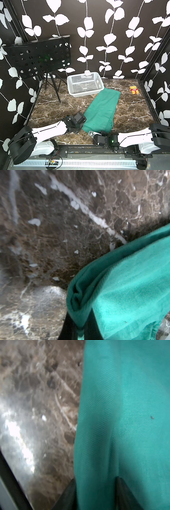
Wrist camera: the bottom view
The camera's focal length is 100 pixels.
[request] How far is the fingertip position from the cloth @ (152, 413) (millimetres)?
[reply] 94 mm.
